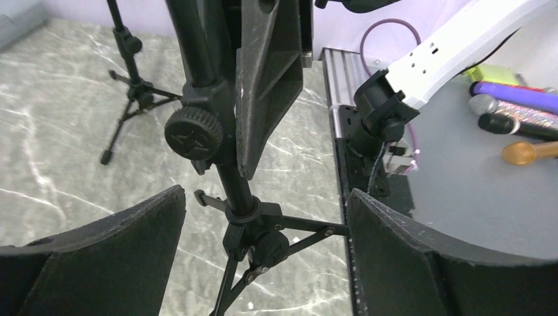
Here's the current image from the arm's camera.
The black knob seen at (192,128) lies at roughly 10.7 centimetres from the camera.
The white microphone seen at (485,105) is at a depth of 61.4 centimetres.
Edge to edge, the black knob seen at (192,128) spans 2.1 centimetres.
